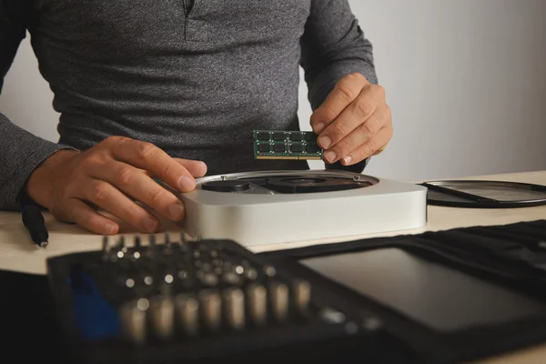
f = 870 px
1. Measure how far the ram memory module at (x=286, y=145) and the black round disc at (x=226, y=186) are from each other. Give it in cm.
About 9.0cm.
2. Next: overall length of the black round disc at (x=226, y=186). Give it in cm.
About 3.6cm.
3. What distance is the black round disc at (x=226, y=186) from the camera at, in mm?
About 657mm.
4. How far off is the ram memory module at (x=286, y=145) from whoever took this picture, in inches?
About 28.6in.
